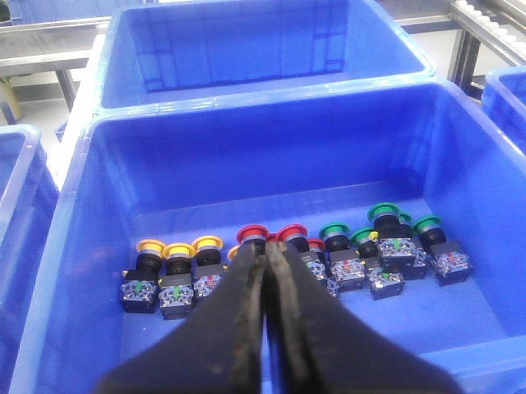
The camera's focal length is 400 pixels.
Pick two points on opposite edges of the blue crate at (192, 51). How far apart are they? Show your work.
Real size ≈ 42.8 cm
Edges: (101, 60), (408, 37)
Size in the image = √((408 − 101)² + (60 − 37)²) = 308 px
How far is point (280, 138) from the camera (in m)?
0.498
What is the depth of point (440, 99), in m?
0.480
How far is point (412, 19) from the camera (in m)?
1.135
